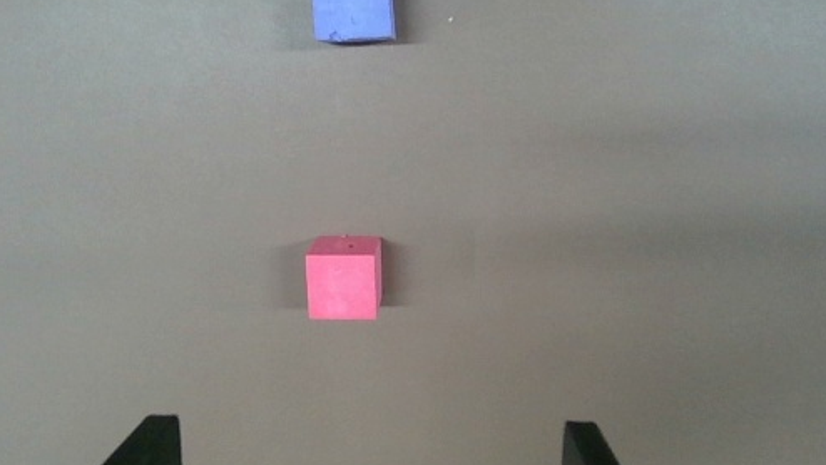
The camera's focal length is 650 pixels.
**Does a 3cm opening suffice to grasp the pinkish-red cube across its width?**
No

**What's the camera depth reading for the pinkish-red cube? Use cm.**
55.2

